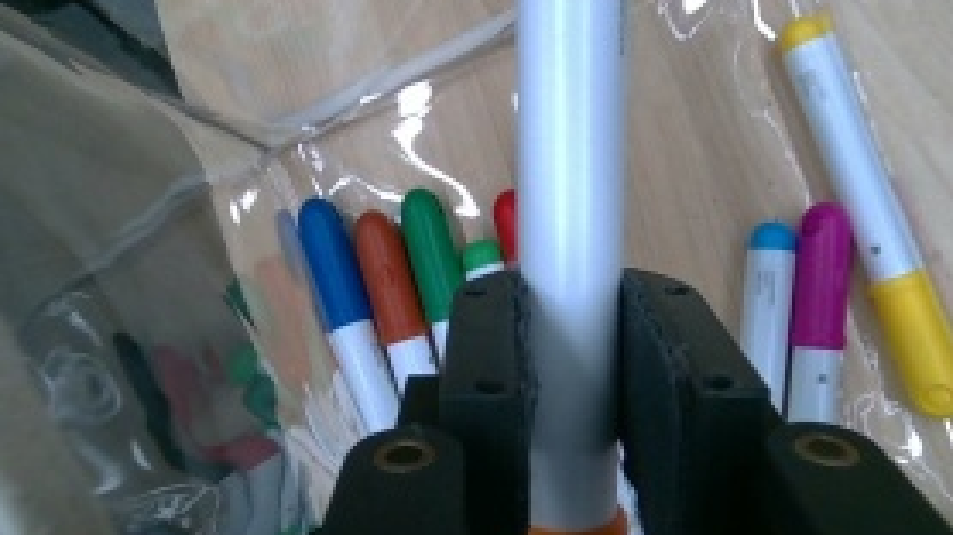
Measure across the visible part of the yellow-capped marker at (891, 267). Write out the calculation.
Actual size ≈ 13.1 cm
Endpoints: (795, 22), (948, 412)
Size in the image = √((948 - 795)² + (412 - 22)²) = 419 px
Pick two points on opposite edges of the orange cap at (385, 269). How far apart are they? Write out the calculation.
Actual size ≈ 4.3 cm
Endpoints: (370, 214), (404, 337)
Size in the image = √((404 - 370)² + (337 - 214)²) = 128 px
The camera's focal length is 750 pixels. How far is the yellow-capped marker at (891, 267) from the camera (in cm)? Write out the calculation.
Distance from the camera = focal length · actual size / size in the image = 750 · 13.1 / 419 = 23.4 cm
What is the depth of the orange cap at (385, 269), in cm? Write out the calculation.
Distance from the camera = focal length · actual size / size in the image = 750 · 4.3 / 128 = 25.2 cm
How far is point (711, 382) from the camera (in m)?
0.078
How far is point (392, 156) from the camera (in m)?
0.267
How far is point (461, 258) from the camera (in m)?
0.255
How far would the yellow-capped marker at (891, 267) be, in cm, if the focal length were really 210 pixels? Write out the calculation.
Distance from the camera = focal length · actual size / size in the image = 210 · 13.1 / 419 = 6.6 cm
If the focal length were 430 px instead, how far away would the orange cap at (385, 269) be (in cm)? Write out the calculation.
Distance from the camera = focal length · actual size / size in the image = 430 · 4.3 / 128 = 14.4 cm
